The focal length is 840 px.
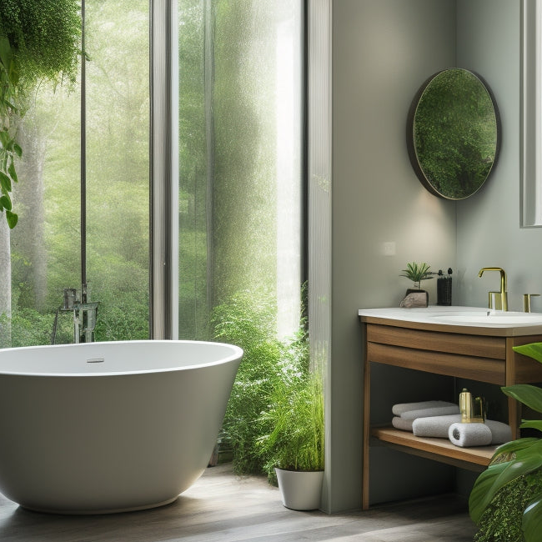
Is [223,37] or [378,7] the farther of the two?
[223,37]

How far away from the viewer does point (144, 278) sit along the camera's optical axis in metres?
4.65

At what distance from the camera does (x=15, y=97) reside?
357 cm

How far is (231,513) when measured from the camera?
11.7 ft

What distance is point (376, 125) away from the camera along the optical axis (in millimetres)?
3665

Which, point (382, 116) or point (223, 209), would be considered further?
point (223, 209)

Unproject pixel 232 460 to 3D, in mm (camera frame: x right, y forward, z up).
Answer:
(-207, 4474, -1014)

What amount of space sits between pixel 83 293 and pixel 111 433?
127 centimetres

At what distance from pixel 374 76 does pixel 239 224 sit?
1.13 m

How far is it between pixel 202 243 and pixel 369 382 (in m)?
1.33

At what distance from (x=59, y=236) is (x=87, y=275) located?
0.27 m

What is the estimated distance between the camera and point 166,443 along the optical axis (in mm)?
3404

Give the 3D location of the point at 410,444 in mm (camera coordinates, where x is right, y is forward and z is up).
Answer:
(562, 3354, -699)

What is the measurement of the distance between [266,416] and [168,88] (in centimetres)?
190

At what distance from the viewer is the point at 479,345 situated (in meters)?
3.00

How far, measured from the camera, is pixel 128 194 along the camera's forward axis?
465cm

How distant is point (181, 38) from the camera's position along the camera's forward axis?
4.48 meters

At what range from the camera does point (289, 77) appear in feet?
13.6

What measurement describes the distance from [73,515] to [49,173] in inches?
72.9

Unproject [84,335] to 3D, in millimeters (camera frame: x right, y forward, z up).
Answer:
(-973, 4382, -338)
